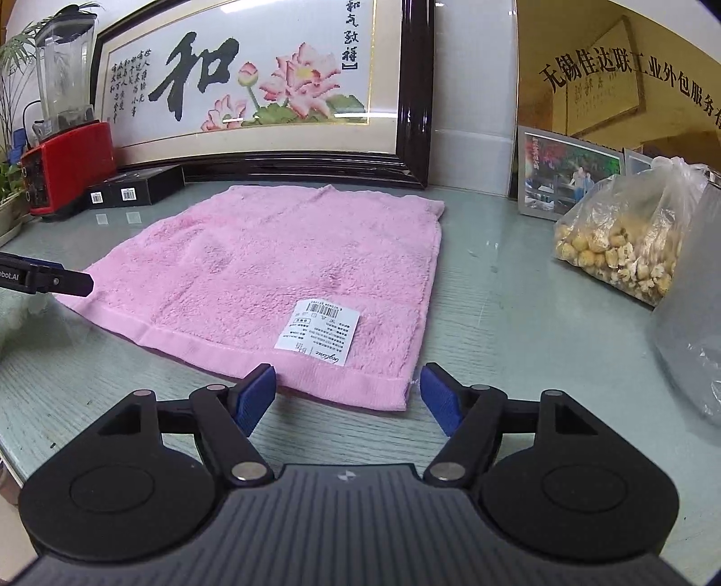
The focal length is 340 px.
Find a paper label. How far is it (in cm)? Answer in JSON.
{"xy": [318, 331], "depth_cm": 17.9}
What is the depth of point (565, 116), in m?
0.371
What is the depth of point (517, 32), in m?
0.340
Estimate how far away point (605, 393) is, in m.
0.151
